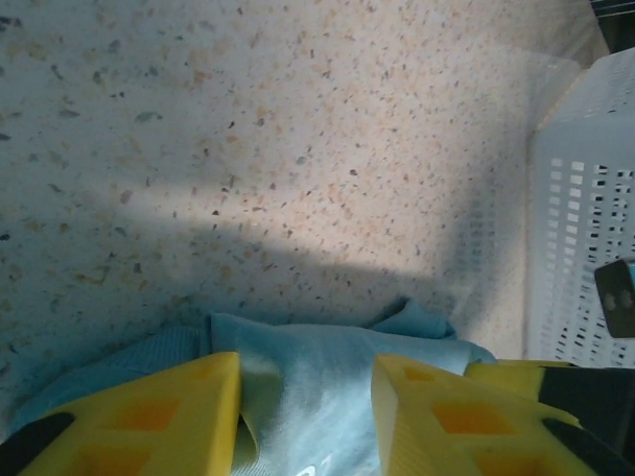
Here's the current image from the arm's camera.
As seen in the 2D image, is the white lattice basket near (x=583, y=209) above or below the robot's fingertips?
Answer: above
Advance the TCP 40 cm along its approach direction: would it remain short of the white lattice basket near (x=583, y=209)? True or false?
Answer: false
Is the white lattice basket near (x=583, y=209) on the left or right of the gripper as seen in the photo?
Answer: right
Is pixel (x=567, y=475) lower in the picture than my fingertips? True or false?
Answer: true
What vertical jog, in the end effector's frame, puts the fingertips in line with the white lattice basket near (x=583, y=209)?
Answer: down: 4.8 cm
